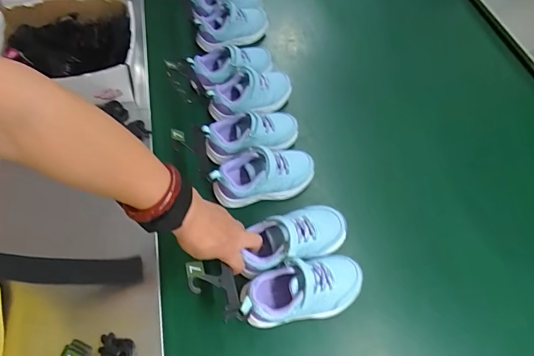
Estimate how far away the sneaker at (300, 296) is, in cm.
48.0
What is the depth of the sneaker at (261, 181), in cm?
57.2
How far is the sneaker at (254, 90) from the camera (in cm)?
65.4
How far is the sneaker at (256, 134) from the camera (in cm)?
61.1
